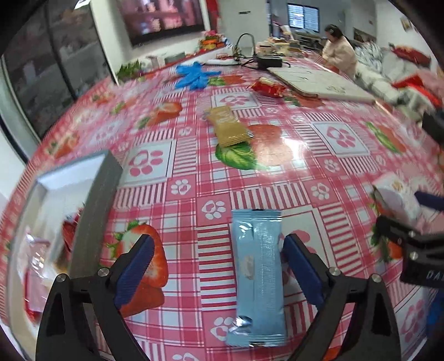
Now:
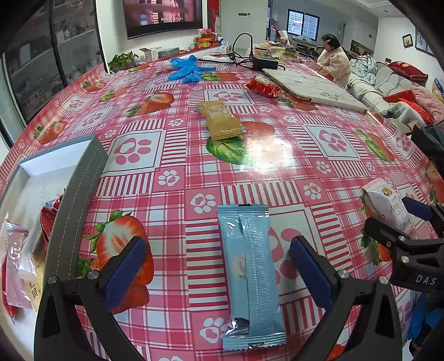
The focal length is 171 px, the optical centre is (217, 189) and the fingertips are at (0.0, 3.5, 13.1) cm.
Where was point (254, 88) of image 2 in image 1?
[260, 89]
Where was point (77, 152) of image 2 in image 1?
[93, 166]
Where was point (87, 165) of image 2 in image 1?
[103, 179]
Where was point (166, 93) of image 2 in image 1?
[174, 102]
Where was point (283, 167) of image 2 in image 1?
[290, 169]
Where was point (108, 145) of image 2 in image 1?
[122, 158]
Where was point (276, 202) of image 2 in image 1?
[284, 205]
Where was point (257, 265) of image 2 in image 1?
[265, 267]
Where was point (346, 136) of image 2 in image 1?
[354, 131]
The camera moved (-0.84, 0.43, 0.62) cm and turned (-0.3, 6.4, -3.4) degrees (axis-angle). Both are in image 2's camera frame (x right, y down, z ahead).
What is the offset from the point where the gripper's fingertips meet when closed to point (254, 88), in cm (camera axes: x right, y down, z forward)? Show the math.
In image 1: (260, 89)
Lens distortion: too large to triangulate
Depth ≈ 24.0 cm
Right of the camera ≈ 6.1 cm
Down from the camera ≈ -16.7 cm
Offset = (right, down, depth) - fingertips = (6.1, -16.7, 24.0) - (0.0, 3.5, 13.1) = (6.1, -20.2, 10.9) cm
Between the fingers? no
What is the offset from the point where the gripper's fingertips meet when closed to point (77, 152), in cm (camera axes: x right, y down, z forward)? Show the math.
In image 1: (93, 166)
Lens distortion: too large to triangulate
Depth ≈ 14.3 cm
Right of the camera ≈ -16.1 cm
Down from the camera ≈ -4.3 cm
Offset = (right, down, depth) - fingertips = (-16.1, -4.3, 14.3) - (0.0, 3.5, 13.1) = (-16.1, -7.8, 1.2) cm
Between the fingers? no
